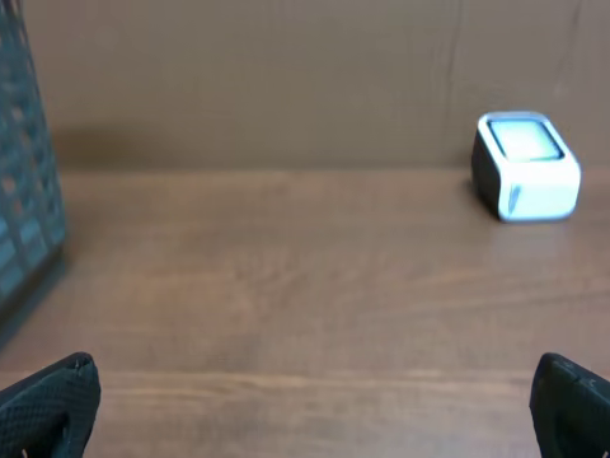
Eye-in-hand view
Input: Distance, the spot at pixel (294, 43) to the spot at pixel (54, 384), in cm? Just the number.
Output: 54.9
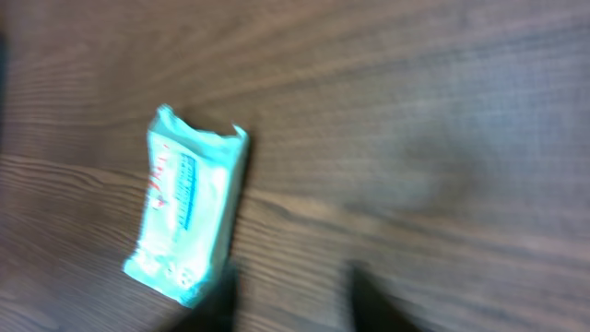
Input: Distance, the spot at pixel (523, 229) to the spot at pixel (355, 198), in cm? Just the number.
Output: 8.1
